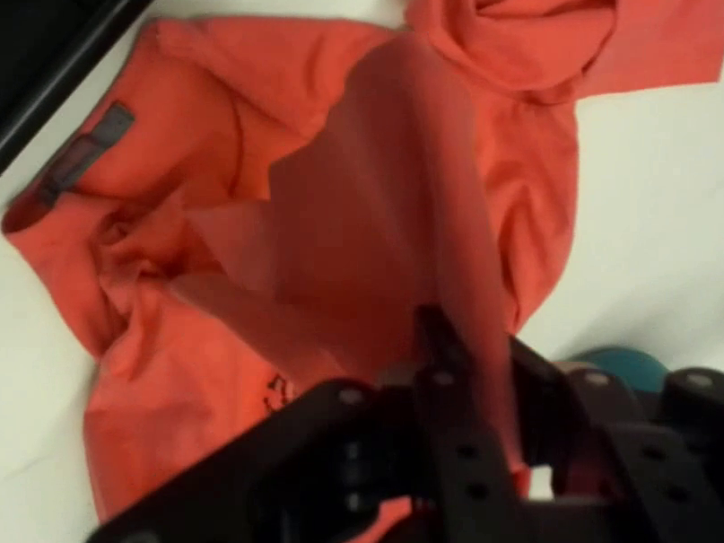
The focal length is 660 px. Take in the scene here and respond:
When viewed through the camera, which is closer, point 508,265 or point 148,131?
point 148,131

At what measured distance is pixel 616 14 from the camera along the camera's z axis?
1.091ft

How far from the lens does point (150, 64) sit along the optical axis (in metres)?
0.324

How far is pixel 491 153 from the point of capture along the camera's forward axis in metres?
0.371

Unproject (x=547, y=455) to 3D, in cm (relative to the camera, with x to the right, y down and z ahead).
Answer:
(3.1, 3.1, 11.2)

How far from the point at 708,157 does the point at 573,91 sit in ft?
0.462

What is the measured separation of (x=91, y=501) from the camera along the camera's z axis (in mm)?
457

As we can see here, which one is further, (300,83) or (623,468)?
(300,83)

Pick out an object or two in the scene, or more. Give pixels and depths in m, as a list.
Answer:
- cloth (186, 377): 0.342 m

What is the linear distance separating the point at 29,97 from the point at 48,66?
0.016 metres

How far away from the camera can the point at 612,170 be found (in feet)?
1.404

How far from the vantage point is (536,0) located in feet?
1.038

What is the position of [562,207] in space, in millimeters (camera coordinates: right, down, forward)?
(116, -37, 387)

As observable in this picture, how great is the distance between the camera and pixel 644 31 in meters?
0.356

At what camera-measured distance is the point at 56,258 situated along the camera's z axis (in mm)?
345

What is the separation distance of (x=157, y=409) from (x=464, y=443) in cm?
29.7

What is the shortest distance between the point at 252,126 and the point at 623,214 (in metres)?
0.255

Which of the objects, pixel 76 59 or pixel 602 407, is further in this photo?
pixel 76 59
